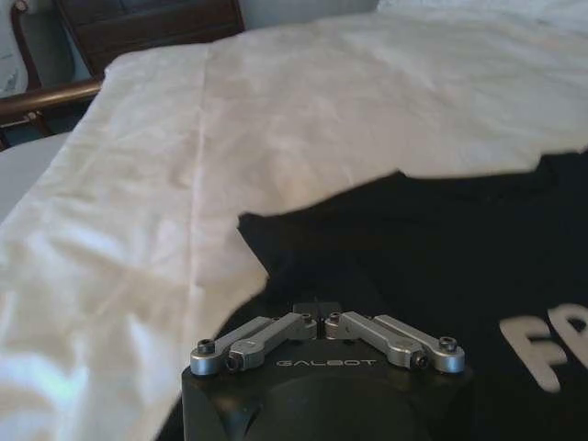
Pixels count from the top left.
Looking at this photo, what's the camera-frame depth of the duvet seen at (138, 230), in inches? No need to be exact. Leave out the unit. 16
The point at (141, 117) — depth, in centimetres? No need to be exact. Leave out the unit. 72
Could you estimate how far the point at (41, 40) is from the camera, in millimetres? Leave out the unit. 2314
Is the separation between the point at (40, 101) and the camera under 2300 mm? yes
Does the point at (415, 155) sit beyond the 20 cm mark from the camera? yes
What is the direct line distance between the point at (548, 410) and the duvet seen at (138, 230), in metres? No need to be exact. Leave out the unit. 0.39
